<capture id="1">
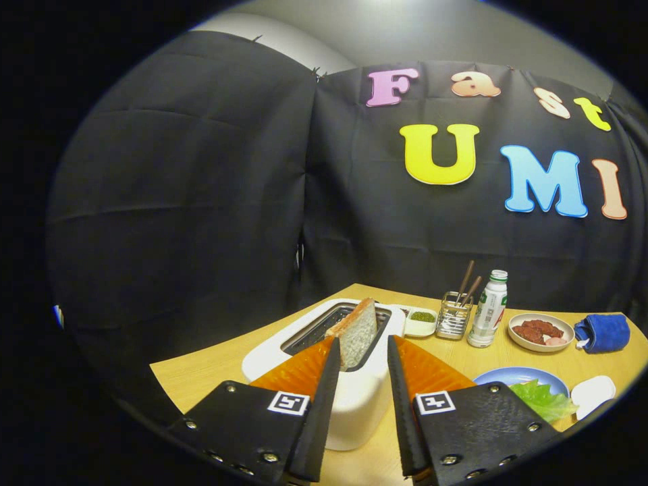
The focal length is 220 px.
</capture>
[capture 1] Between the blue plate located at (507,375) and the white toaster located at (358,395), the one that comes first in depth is the white toaster.
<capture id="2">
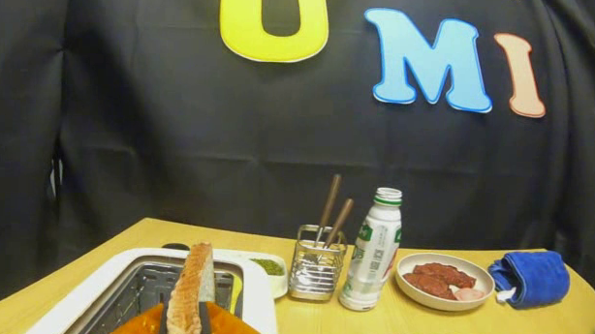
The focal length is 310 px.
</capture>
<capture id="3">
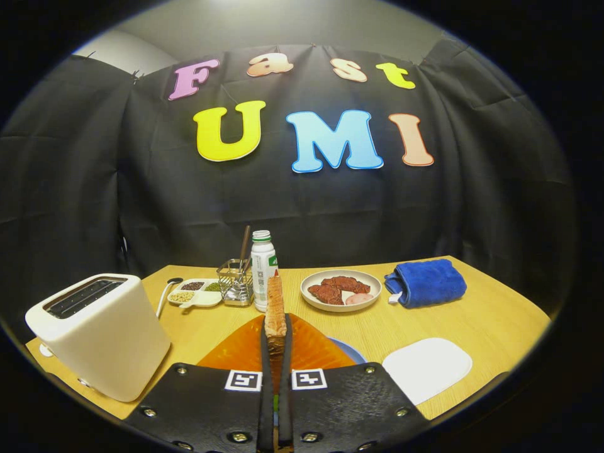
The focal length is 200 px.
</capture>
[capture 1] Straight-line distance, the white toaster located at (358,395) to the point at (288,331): 4.9 inches.
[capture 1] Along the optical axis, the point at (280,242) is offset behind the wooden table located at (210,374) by 23.7 inches.
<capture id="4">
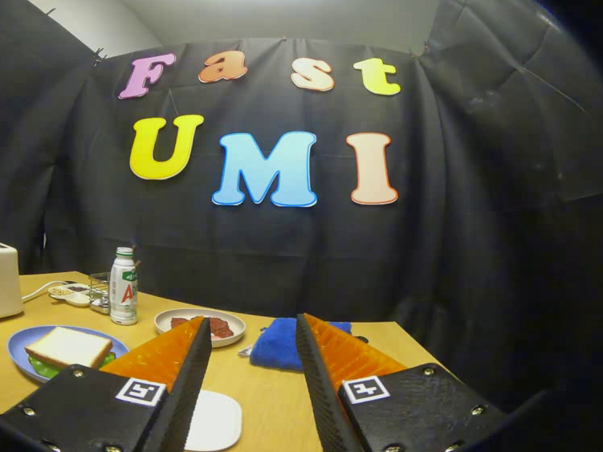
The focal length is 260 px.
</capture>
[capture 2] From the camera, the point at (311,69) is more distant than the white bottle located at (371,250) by 13.2 inches.
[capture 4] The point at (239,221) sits 32.2 inches from the camera.
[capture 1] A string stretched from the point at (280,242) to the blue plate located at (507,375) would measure 35.3 inches.
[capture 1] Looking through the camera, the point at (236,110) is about 24.9 inches away.
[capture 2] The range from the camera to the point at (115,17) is 25.5 inches.
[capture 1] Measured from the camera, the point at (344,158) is 34.0 inches away.
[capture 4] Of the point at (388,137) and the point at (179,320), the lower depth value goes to the point at (179,320).
